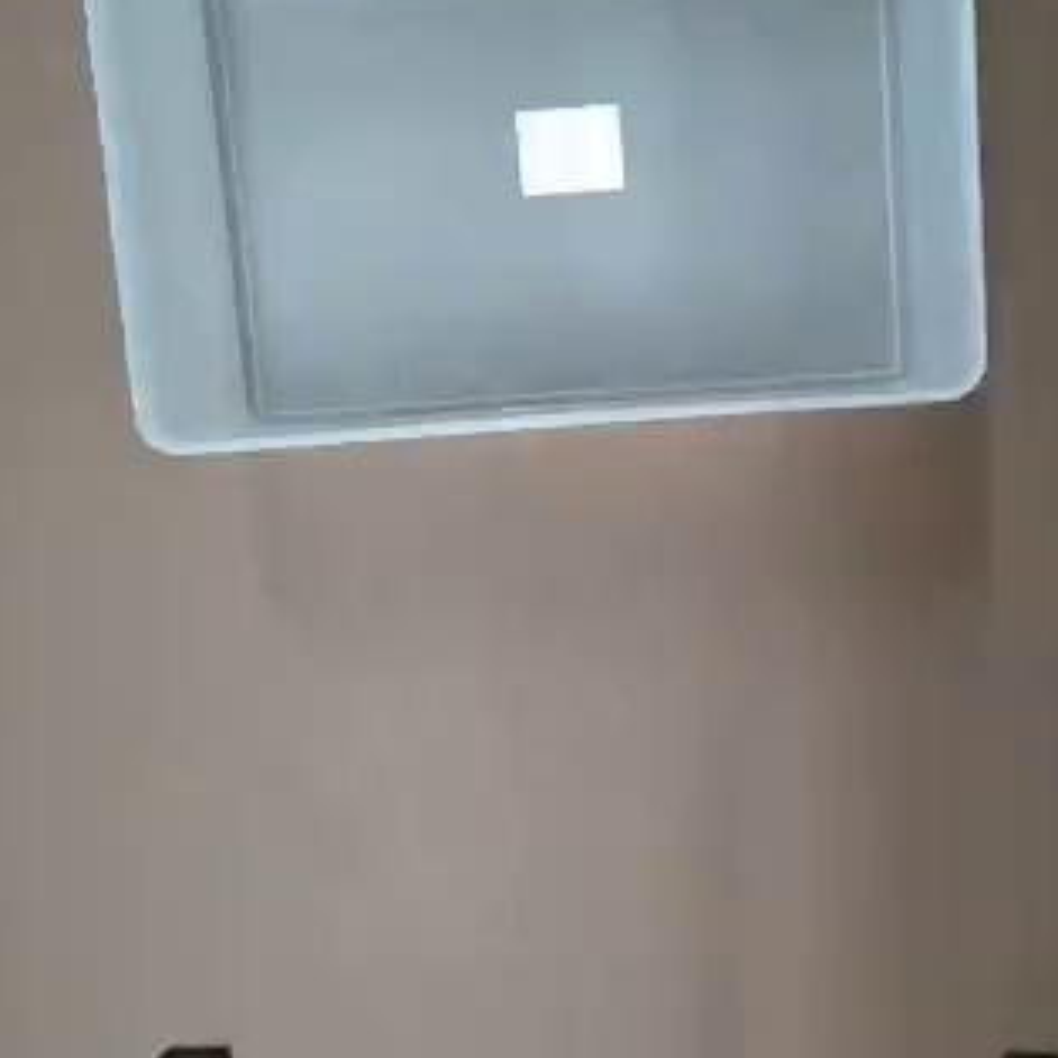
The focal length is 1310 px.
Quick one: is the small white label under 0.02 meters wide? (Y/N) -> N
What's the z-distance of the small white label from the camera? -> 0.576 meters
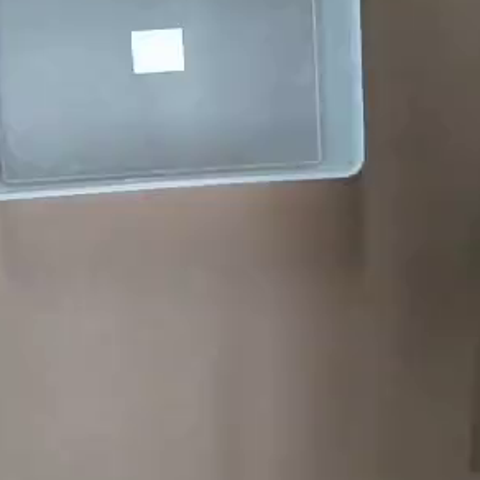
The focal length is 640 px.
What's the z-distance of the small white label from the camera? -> 0.565 meters
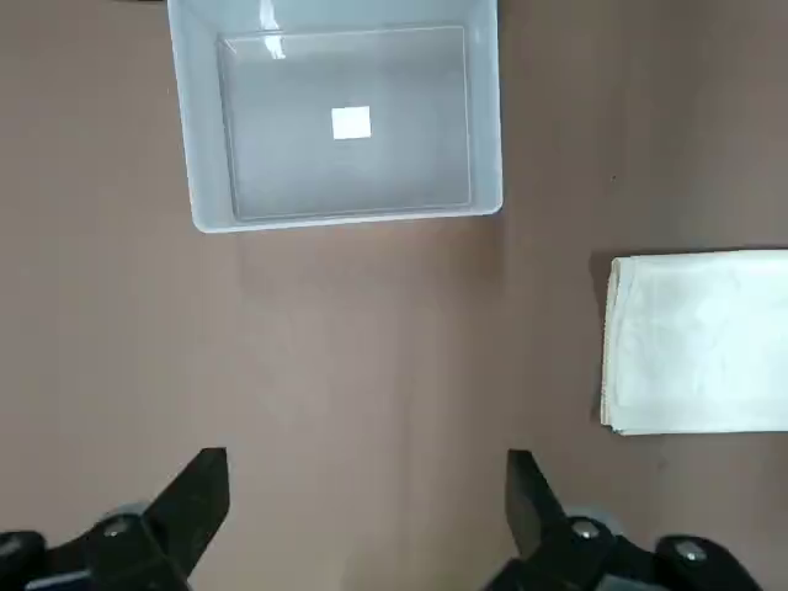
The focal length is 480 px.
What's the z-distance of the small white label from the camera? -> 0.578 meters
